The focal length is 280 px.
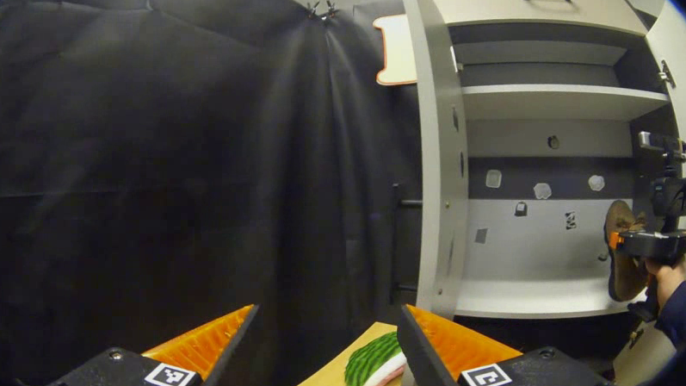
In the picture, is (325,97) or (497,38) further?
(325,97)

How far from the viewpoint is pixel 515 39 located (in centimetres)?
40.4

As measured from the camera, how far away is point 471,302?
0.488m

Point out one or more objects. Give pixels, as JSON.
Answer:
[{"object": "black cloth wall", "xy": [151, 133]}]

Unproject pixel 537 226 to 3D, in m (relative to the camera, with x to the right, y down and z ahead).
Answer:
(0.506, 0.100, 0.583)

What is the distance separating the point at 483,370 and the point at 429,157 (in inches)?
7.89

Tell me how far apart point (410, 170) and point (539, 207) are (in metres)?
0.393

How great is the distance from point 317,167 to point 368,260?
38.8 cm

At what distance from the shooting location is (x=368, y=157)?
33.63 inches

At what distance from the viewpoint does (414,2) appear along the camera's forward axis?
0.713 ft

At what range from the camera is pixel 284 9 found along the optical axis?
0.656 metres

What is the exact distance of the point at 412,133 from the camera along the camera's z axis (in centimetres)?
77.4

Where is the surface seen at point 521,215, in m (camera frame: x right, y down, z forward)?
(0.459, 0.068, 0.601)

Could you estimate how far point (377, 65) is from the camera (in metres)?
0.795

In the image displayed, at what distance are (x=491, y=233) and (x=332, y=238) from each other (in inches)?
18.84

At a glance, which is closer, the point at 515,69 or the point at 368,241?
the point at 515,69

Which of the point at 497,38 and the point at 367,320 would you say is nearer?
the point at 497,38

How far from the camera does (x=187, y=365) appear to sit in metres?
0.070
